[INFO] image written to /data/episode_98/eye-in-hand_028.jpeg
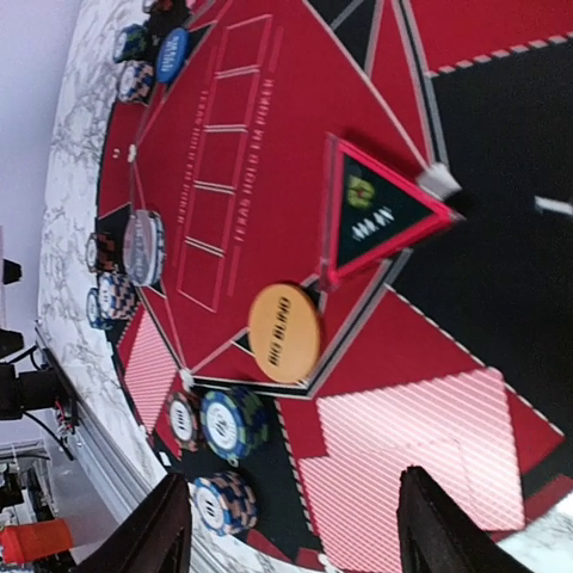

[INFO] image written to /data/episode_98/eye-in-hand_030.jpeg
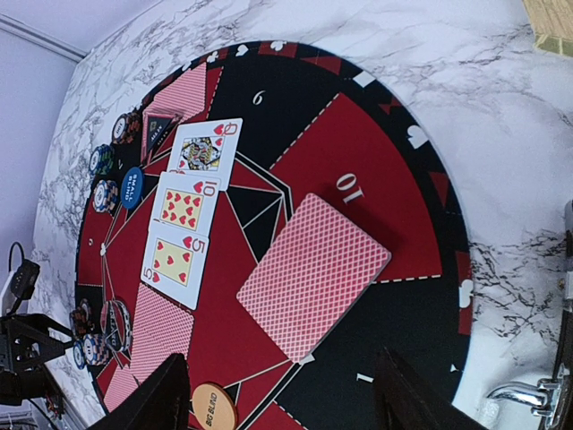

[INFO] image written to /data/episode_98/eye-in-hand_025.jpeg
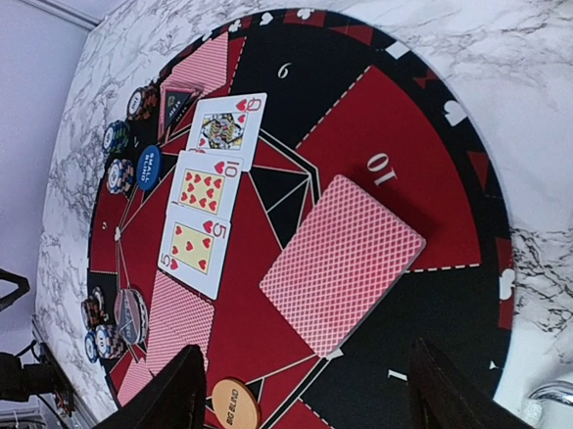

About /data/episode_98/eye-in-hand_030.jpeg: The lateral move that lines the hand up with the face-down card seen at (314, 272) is 0.02 meters right.
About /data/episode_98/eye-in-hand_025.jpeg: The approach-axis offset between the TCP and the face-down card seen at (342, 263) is 0.08 meters.
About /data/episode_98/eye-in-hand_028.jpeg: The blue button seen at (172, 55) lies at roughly 0.29 meters from the camera.
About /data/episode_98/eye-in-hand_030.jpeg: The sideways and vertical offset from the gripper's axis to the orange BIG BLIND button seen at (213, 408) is 0.05 meters left and 0.15 meters down.
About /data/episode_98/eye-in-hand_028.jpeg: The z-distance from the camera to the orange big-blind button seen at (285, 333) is 0.20 meters.
